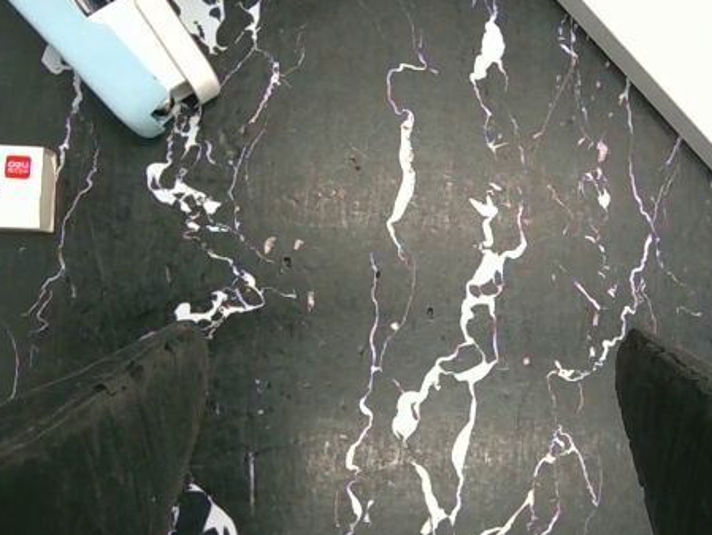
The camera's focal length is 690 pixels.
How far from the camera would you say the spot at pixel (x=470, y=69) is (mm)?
297 millimeters or so.
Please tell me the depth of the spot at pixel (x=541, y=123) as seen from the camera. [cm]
30 centimeters, roughly.
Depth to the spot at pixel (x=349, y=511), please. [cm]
Roughly 29 centimeters from the viewpoint.
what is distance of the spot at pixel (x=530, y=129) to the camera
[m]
Roughly 0.30 meters.
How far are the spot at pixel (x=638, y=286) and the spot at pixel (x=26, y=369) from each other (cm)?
Just about 26 centimeters.
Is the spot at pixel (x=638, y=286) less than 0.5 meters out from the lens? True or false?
True
